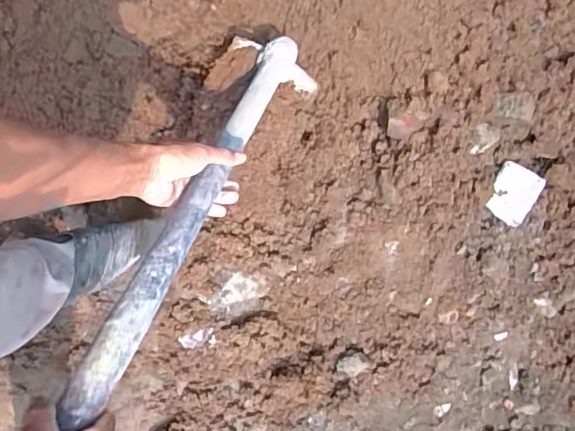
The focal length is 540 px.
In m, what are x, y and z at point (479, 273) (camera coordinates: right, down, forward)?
(0.407, 0.122, 1.150)

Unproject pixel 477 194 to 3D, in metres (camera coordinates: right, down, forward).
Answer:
(0.388, -0.043, 1.106)

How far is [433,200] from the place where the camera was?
3.637ft

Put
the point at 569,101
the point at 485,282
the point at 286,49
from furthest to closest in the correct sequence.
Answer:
the point at 485,282 > the point at 569,101 > the point at 286,49

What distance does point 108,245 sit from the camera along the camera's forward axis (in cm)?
89.5

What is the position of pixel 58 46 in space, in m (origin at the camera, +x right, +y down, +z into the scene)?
(-0.462, -0.341, 1.093)

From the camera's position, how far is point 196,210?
25.14 inches

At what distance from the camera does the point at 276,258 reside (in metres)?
1.166

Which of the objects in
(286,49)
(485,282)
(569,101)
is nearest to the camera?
(286,49)

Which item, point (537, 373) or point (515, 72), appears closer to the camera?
point (515, 72)

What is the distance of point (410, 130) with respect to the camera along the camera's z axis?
3.634 feet

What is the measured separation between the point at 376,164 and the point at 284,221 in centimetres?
23.2

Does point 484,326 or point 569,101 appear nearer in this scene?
point 569,101

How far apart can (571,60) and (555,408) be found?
2.614 ft

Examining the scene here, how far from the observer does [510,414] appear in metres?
1.272

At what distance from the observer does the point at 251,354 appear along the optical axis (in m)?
1.178

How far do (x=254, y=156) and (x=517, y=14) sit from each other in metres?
0.612

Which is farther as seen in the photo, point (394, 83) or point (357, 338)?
point (357, 338)

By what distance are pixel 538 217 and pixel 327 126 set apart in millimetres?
496

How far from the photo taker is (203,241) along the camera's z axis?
1.156 m

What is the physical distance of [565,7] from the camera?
106.3cm

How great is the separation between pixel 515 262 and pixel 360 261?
13.19 inches

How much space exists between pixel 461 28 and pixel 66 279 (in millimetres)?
878
